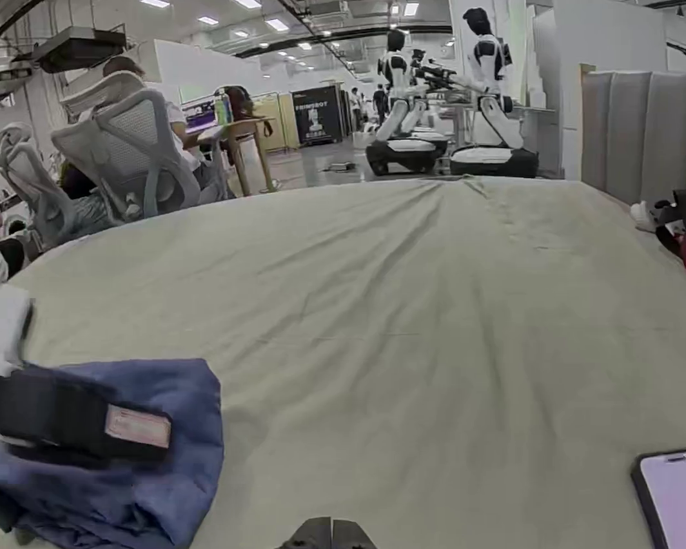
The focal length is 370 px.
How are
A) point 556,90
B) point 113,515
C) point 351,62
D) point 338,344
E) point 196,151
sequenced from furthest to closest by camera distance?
point 351,62 → point 556,90 → point 196,151 → point 338,344 → point 113,515

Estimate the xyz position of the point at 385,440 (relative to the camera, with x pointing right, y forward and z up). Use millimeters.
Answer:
(31, 237, -115)

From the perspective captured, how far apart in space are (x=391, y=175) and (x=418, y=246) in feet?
10.995

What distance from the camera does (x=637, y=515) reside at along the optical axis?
0.476ft

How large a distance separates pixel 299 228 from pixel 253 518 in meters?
0.582

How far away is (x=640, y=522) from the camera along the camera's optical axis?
140 millimetres

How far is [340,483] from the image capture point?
208mm

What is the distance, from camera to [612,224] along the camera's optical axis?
61.7 cm

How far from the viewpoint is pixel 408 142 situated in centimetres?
363.7

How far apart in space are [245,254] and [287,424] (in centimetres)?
41.4

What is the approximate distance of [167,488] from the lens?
0.615 feet

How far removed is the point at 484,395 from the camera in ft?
0.870

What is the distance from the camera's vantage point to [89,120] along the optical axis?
111.4 centimetres

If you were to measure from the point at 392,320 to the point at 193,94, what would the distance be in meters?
7.740

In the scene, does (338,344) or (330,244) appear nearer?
(338,344)

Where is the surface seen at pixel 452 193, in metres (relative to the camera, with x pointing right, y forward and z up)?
(0.262, 0.865, 0.204)

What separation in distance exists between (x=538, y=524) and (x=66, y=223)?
84.18 inches

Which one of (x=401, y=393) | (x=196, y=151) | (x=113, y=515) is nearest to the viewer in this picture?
(x=113, y=515)

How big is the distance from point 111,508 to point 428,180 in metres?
1.036

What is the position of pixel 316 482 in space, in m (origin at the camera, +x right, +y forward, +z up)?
(-0.017, 0.210, -0.133)

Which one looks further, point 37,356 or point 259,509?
point 37,356

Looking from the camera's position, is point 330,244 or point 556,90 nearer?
point 330,244

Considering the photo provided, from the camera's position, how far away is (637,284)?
399 millimetres
